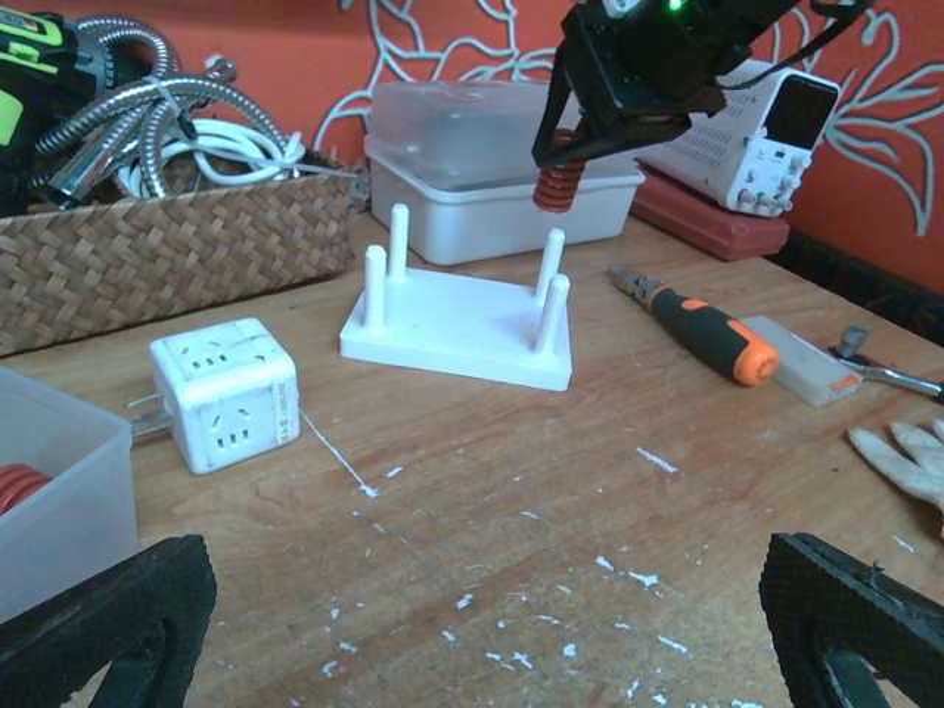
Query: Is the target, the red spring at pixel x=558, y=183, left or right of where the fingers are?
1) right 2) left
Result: 1
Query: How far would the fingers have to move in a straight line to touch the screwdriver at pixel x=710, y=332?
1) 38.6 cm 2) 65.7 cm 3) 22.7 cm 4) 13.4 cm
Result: 1
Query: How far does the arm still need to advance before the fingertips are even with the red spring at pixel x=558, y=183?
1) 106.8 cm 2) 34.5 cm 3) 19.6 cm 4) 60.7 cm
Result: 2
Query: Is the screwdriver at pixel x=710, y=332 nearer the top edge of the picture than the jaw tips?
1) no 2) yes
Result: 2
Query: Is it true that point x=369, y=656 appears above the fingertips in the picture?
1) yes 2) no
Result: 2
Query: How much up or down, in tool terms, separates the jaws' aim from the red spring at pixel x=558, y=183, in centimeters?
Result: Up by 1.0 cm
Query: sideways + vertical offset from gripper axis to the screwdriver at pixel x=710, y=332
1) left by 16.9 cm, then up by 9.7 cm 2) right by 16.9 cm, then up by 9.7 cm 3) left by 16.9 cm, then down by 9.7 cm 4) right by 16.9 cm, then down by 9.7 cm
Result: 4
